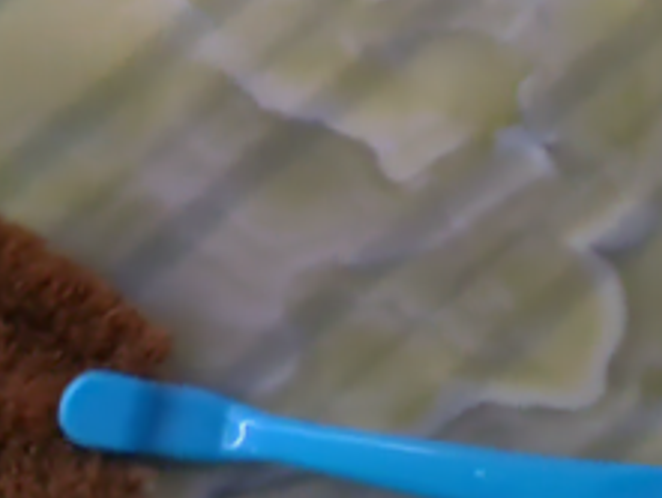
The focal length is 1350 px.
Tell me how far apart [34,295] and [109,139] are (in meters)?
0.06

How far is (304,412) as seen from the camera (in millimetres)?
362

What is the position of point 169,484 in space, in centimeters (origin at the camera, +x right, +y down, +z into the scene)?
(-4.3, 6.2, 36.0)

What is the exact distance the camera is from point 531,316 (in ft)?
1.19

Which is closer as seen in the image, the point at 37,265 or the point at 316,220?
the point at 37,265

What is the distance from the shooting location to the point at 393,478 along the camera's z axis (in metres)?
0.34

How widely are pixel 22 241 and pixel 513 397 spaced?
0.439ft

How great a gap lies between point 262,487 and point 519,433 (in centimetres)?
7.1

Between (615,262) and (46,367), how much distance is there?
5.97 inches

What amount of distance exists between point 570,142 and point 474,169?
2.7cm

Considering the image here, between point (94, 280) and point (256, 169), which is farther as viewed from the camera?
point (256, 169)

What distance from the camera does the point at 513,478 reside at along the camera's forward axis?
0.34 m

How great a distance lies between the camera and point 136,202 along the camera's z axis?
364mm

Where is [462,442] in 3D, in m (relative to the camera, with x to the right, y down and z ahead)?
(0.035, 0.052, 0.362)

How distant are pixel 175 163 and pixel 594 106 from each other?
11.5 cm

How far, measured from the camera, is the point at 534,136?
36.6 centimetres

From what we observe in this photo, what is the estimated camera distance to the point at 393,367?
36.3cm

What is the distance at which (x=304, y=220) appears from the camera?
0.36 meters

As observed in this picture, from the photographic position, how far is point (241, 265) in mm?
364

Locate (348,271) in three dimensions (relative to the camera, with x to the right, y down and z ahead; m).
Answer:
(0.005, 0.006, 0.364)
